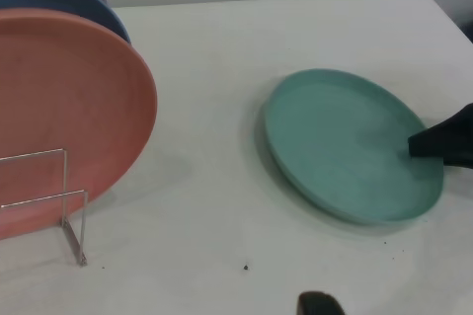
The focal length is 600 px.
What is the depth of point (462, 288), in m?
0.57
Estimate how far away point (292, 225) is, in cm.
55.8
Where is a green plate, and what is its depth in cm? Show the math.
Location: (339, 130)
Endpoints: (285, 80), (419, 214)
Span in the image = √((419 − 285)² + (214 − 80)²) = 190 px
Actual span ≈ 19.7 cm
Distance from the camera = focal length × actual span ÷ span in the image = 600 × 19.7 ÷ 190 = 62.2 cm
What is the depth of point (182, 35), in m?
0.68
